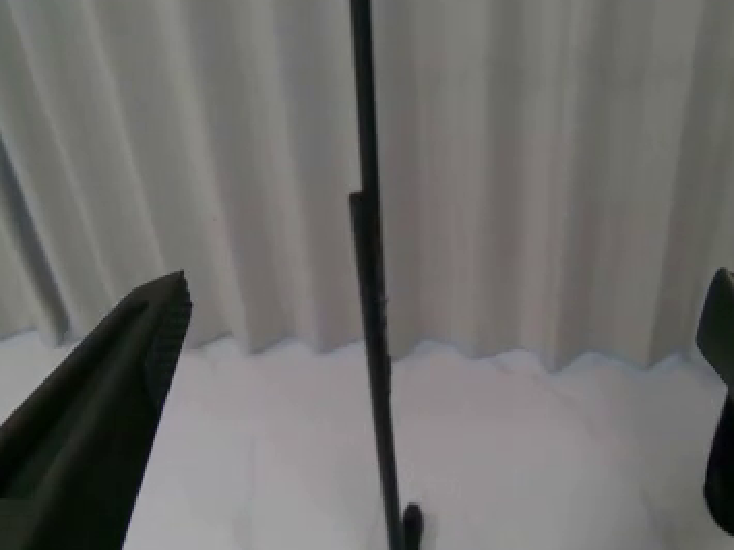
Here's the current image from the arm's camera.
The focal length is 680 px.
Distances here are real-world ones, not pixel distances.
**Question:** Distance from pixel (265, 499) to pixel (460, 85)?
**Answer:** 0.932 meters.

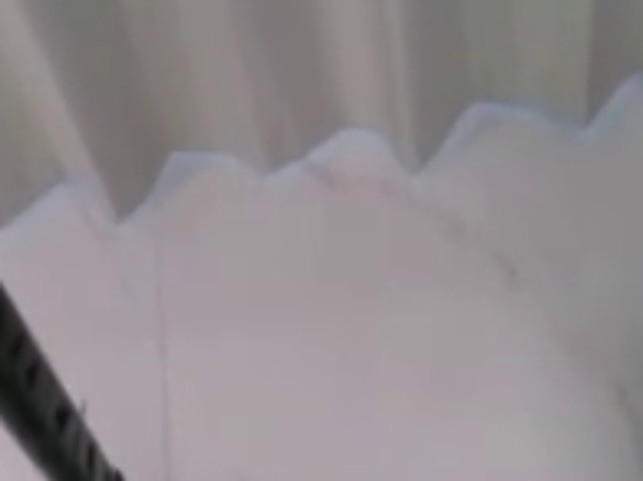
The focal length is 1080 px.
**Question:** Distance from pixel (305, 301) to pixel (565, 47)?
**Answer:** 0.450 meters.

